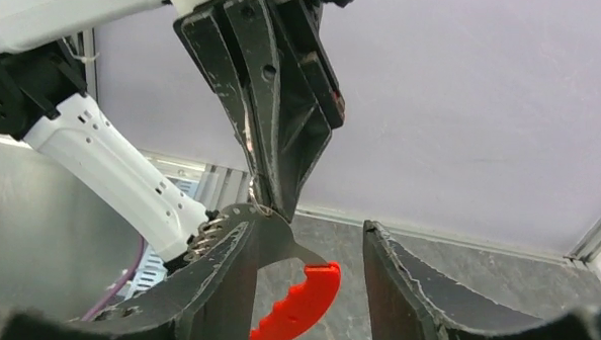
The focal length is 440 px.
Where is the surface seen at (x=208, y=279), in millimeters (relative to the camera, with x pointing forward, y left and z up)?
(92, 19, -23)

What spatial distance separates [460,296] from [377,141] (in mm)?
712

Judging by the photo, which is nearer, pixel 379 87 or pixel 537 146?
pixel 379 87

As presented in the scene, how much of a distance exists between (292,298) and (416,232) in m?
0.624

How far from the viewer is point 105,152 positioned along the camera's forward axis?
1.453 ft

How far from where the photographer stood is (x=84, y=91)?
1.475ft

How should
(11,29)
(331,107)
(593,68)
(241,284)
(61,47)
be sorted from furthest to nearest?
(593,68) → (61,47) → (11,29) → (331,107) → (241,284)

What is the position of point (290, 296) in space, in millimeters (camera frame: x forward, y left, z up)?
(245, 5, -72)

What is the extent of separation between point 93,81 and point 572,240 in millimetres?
976

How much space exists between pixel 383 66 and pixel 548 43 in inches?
9.98

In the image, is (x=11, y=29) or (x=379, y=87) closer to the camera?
(x=11, y=29)

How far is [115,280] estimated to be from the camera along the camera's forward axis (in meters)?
0.590

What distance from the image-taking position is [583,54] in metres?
0.669

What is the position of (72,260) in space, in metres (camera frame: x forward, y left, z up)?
(0.601, 0.310, -0.124)

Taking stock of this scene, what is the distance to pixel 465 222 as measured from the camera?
2.900 feet

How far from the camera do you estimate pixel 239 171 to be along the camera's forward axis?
0.831 meters

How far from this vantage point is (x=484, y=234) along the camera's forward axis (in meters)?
0.902

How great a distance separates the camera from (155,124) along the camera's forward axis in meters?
0.782

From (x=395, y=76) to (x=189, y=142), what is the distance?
380 millimetres

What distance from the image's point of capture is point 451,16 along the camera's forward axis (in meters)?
0.647

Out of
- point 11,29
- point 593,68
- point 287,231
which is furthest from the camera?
point 593,68

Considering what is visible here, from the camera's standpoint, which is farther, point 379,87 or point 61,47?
point 379,87

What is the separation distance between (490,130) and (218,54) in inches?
25.13
